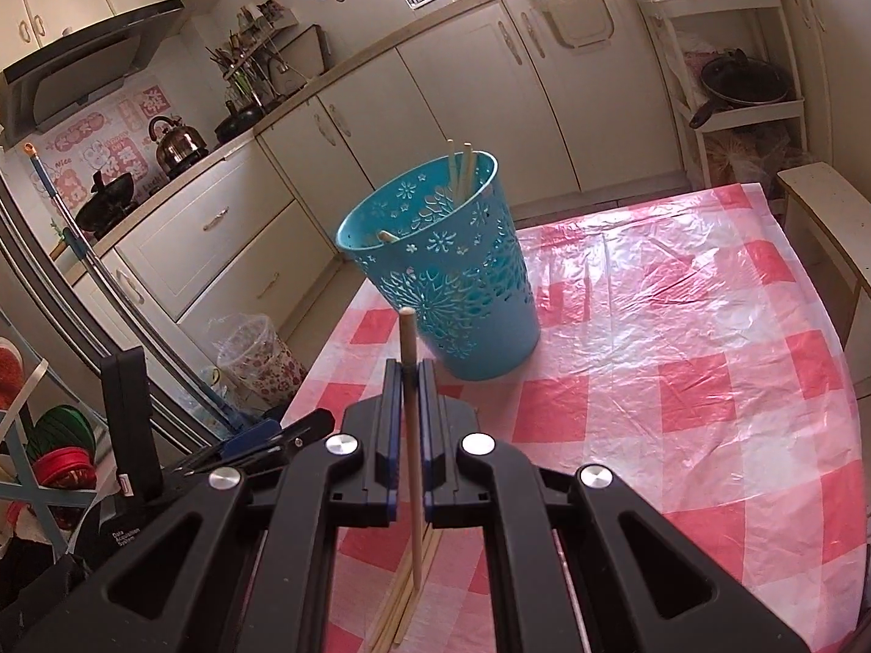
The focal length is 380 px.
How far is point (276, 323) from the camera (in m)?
1.41
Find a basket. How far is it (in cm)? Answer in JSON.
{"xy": [456, 266], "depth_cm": 23.6}
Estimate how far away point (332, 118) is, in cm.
126.8
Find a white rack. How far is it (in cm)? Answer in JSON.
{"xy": [662, 13], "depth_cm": 50.4}
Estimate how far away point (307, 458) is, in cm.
7.1
